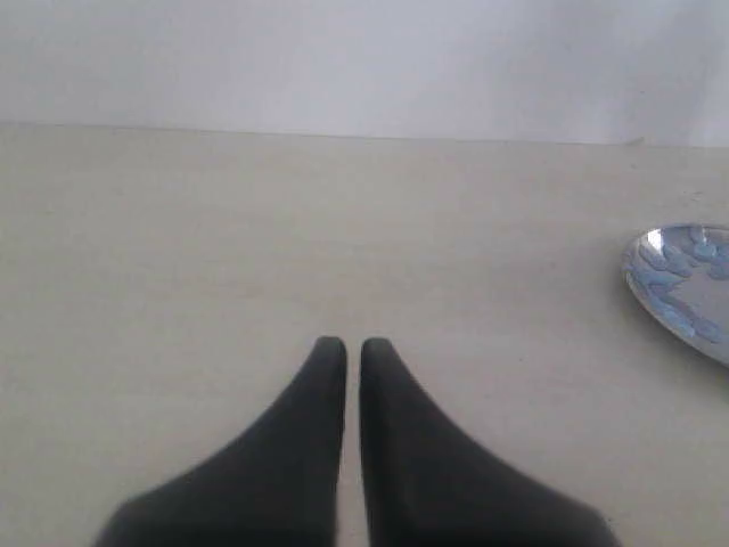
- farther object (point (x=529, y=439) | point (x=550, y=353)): point (x=550, y=353)
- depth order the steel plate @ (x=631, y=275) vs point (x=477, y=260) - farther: point (x=477, y=260)
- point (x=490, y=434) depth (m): 0.282
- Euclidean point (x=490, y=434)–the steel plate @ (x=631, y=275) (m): 0.151
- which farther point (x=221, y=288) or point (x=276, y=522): point (x=221, y=288)
